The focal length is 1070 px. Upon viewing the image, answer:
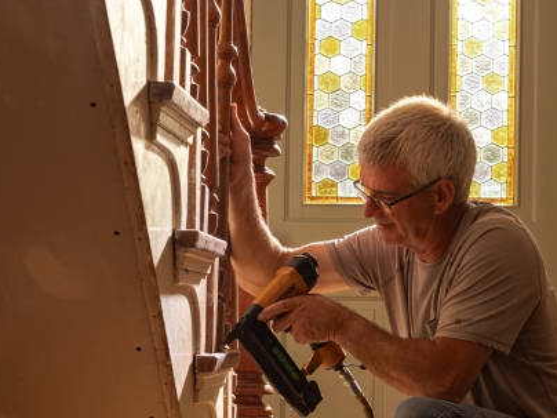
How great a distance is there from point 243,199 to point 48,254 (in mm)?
627

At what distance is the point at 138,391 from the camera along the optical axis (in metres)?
1.61

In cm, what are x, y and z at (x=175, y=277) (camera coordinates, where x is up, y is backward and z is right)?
(-10, -161, -15)

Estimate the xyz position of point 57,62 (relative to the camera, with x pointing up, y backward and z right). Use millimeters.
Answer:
(176, -1359, -266)

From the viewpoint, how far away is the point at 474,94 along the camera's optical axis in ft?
11.1

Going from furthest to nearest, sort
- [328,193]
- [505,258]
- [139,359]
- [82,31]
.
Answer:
[328,193] > [505,258] > [139,359] > [82,31]

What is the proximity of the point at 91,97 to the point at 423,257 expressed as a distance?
855mm

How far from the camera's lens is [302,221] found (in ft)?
11.1

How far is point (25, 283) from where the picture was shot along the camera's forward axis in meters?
1.53

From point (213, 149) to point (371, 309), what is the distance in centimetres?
148

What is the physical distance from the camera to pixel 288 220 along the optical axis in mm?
3387

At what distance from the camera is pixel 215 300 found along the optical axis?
1918 mm

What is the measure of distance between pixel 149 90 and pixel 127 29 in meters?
0.09

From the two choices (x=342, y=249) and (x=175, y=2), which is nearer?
(x=175, y=2)

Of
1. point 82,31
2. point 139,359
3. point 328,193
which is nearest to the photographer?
point 82,31

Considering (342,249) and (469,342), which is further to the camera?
(342,249)

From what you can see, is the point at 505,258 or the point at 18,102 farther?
the point at 505,258

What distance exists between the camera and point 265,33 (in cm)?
343

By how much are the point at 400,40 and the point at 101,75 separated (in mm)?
2145

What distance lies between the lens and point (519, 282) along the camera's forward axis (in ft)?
6.08

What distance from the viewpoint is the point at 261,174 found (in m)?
2.21

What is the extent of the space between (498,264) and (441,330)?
6.0 inches

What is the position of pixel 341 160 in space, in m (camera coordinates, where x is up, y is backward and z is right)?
(0.15, -3.41, 0.20)
